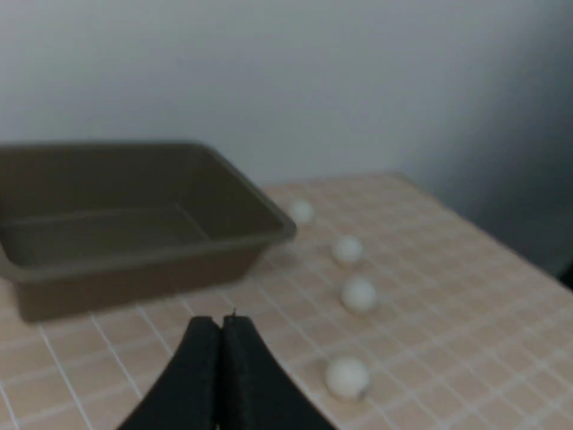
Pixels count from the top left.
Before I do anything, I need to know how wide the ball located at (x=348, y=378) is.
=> 40 mm
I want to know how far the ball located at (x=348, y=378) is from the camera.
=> 498 mm
